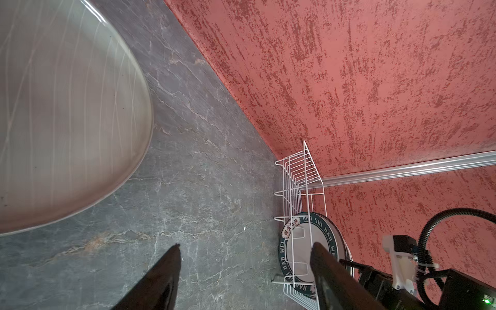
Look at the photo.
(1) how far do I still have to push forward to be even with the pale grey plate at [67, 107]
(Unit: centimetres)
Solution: Estimated 10.5 centimetres.
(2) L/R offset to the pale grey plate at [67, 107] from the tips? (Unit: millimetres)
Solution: Something like 166 millimetres left.
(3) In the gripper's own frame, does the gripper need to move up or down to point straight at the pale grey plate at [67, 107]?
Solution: Shift up.
